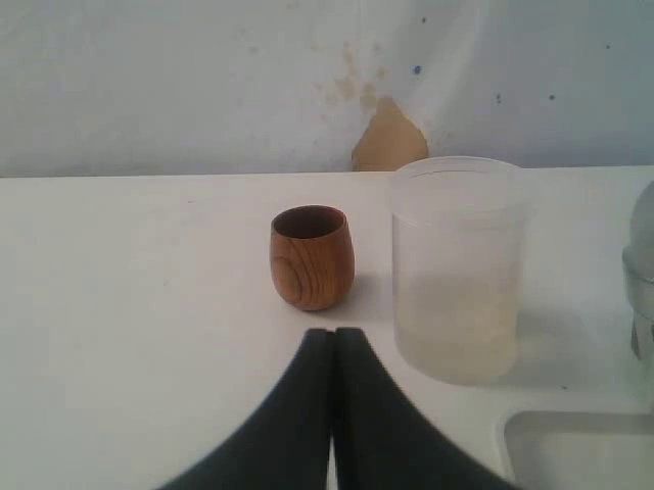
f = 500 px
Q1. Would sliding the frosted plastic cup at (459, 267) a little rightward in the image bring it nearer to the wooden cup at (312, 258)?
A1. no

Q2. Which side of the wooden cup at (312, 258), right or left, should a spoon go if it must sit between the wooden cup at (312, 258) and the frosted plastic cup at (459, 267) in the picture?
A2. right

